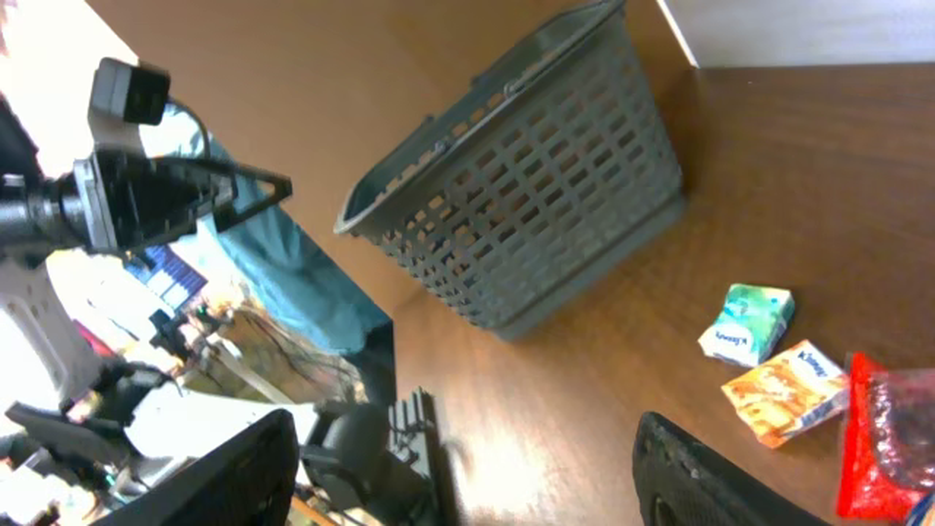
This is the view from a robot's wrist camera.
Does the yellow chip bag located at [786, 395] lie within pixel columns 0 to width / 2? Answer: no
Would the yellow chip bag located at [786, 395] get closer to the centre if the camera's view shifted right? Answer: yes
